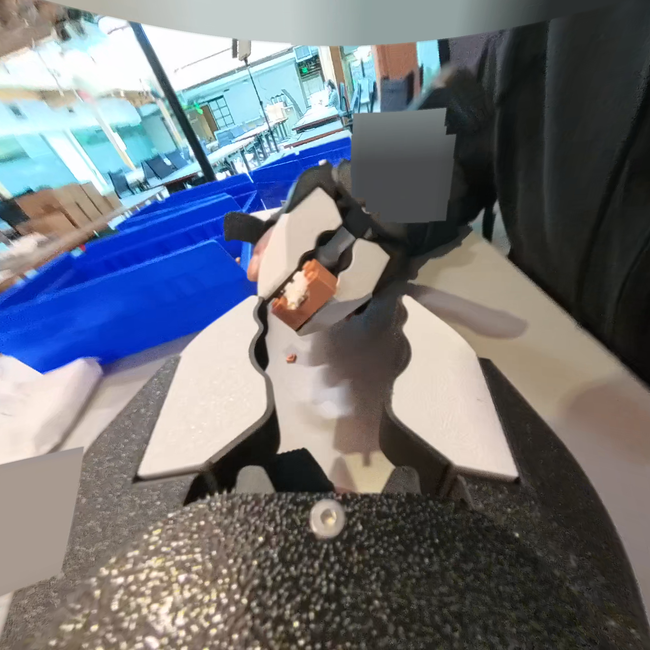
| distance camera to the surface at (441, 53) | 717 mm |
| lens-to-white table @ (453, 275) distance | 307 mm |
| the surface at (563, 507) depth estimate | 53 mm |
